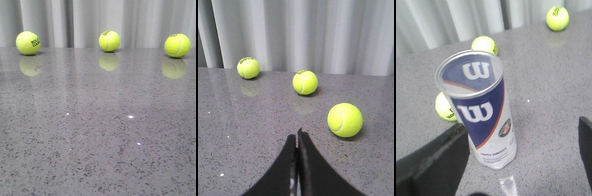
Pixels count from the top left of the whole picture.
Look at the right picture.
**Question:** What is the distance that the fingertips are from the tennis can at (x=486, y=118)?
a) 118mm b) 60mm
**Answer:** a

